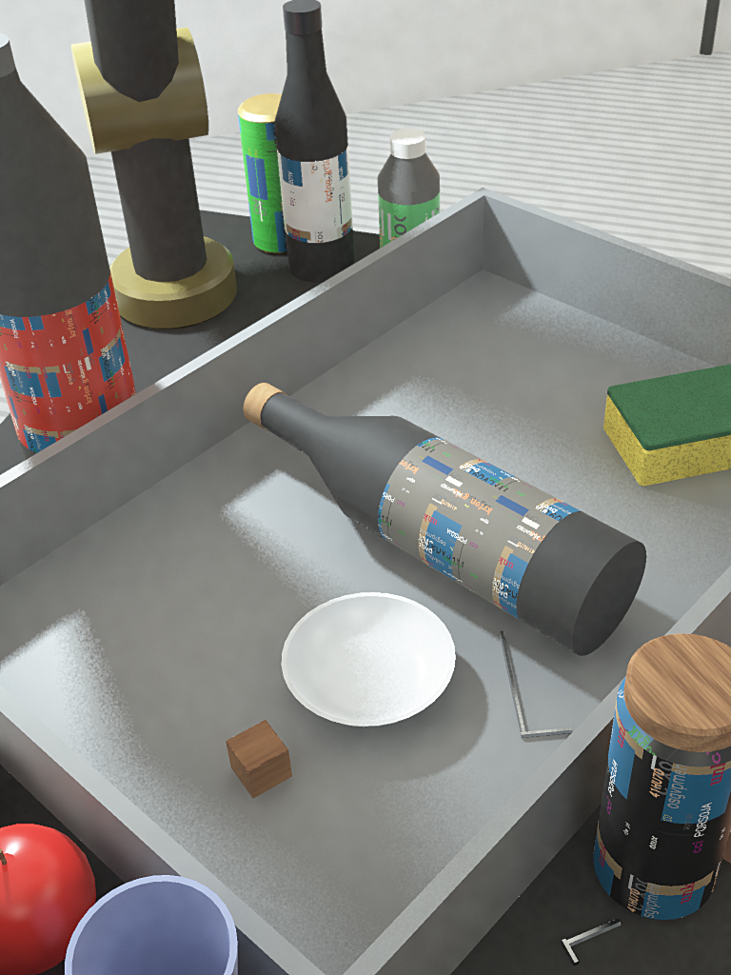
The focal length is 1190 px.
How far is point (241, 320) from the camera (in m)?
1.02
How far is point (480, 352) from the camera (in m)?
0.96
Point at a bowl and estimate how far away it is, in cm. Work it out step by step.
Location: (368, 659)
Edge pixels: (282, 659), (454, 659)
Apparent size = 454 - 282 = 172 px
Real size ~ 10.1 cm
Distance from the camera = focal length * real size / apparent size = 1190 * 10.1 / 172 = 69.9 cm
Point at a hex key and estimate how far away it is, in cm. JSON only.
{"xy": [517, 700], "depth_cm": 69.4}
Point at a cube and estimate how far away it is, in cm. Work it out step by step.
Location: (259, 758)
Edge pixels: (244, 731), (274, 785)
Apparent size = sqrt((274 - 244)**2 + (785 - 731)**2) = 62 px
Real size ~ 3.4 cm
Distance from the camera = focal length * real size / apparent size = 1190 * 3.4 / 62 = 65.3 cm
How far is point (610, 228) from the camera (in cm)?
273.3
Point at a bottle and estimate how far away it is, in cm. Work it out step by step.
Location: (312, 153)
Edge pixels: (277, 144), (346, 137)
Apparent size = sqrt((346 - 277)**2 + (144 - 137)**2) = 69 px
Real size ~ 5.7 cm
Distance from the camera = focal length * real size / apparent size = 1190 * 5.7 / 69 = 98.3 cm
